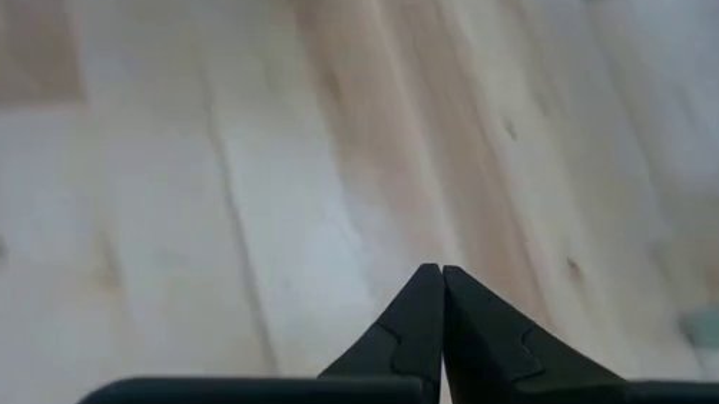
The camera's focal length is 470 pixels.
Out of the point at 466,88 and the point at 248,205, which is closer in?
the point at 248,205

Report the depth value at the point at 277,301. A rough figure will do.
about 182 millimetres

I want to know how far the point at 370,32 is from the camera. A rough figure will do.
about 226 millimetres

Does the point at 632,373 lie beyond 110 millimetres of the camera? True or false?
true

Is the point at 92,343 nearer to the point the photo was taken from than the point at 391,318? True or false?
false

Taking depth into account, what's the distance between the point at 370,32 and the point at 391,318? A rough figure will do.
about 180 millimetres

